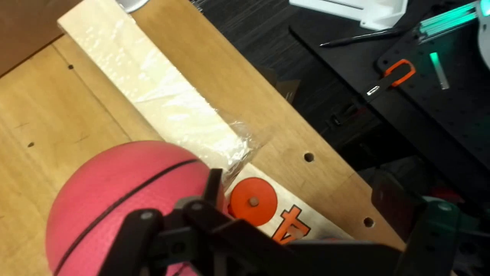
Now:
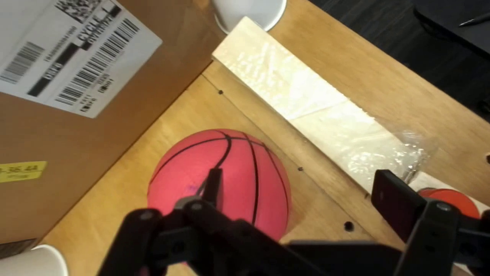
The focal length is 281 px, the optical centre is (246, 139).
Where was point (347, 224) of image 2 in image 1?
hidden
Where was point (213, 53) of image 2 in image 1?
[59, 20]
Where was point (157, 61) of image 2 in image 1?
out of view
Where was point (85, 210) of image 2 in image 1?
out of view
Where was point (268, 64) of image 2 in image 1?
[118, 41]
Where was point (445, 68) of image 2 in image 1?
[333, 89]
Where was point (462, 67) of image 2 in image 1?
[345, 90]
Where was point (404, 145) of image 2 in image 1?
[237, 137]
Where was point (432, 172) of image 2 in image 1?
[260, 165]
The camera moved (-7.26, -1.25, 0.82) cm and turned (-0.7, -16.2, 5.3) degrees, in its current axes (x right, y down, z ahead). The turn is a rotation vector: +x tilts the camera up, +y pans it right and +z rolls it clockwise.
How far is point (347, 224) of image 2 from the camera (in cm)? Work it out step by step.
In image 1: hidden, so can't triangulate
Depth ~ 26.3 cm
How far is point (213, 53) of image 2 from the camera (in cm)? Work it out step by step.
In image 1: (59, 20)
Lens distortion: small
Without the rotation = (59, 20) rotated by (0.7, 16.2, -5.3) degrees = (149, 44)
Parallax in x = 149 - 213 = -64 px
Pixels from centre = 149 - 246 = -97 px
Depth = (focal length * move right - pixels from centre * move ahead) / parallax = (281 * (-7.26) - (-97) * 0.82) / (-64) = (-2040.06 - (-79.54)) / (-64) = -1960.52 / (-64) = 30.6 cm
